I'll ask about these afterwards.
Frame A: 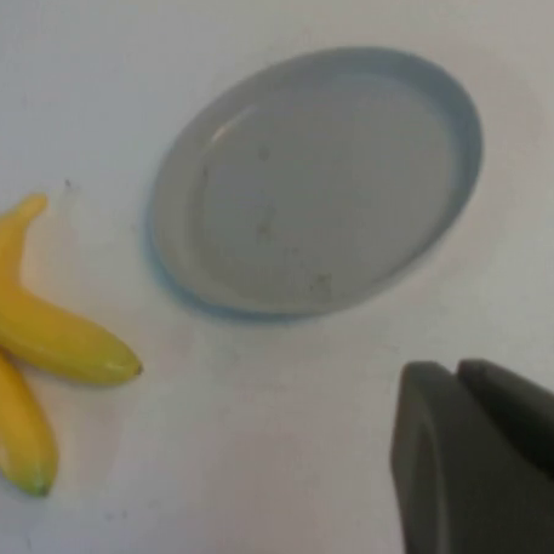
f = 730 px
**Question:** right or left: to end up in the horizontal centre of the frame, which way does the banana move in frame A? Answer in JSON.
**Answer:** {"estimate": "right"}

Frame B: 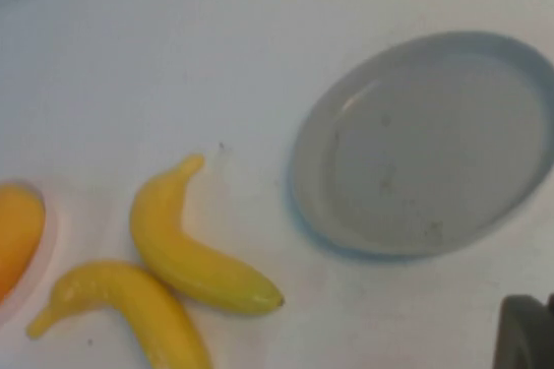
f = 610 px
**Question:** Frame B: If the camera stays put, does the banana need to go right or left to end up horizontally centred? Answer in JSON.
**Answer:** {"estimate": "right"}

